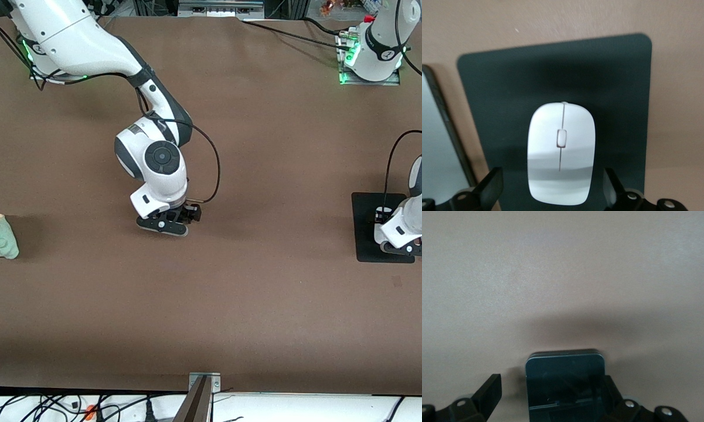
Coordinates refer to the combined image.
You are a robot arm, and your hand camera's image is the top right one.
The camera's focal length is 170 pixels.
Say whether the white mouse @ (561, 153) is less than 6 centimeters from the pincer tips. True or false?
True
